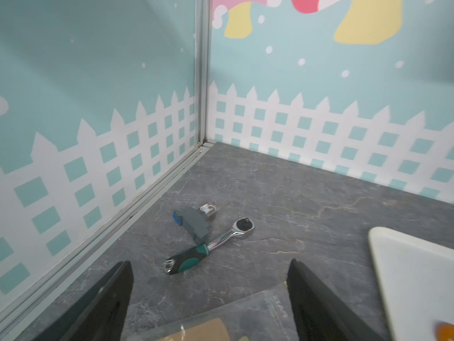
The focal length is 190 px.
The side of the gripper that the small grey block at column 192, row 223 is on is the left.
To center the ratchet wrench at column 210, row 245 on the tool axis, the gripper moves 0.2 inches right and 5.3 inches down.
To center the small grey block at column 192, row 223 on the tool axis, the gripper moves 0.9 inches left and 4.8 inches down.
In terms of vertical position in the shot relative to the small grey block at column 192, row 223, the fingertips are further down.
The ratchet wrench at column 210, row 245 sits 7.6 inches from the gripper's fingertips.
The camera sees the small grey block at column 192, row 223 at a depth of 11.7 inches.
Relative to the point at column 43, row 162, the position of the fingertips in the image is lower.
